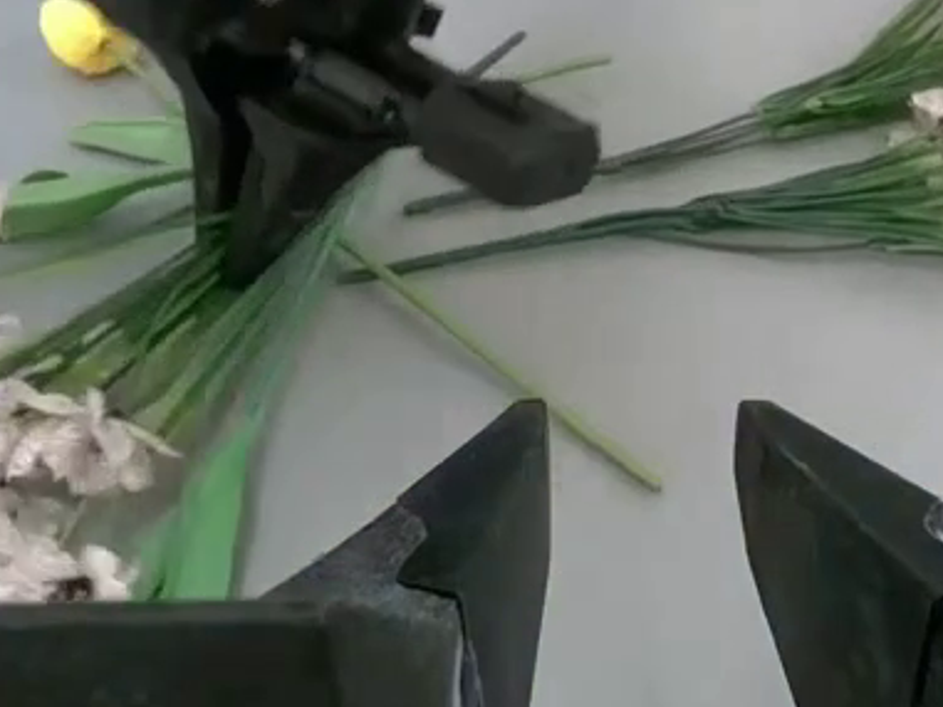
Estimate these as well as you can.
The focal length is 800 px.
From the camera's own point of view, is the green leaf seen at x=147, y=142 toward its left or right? left
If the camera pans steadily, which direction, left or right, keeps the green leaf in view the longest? left
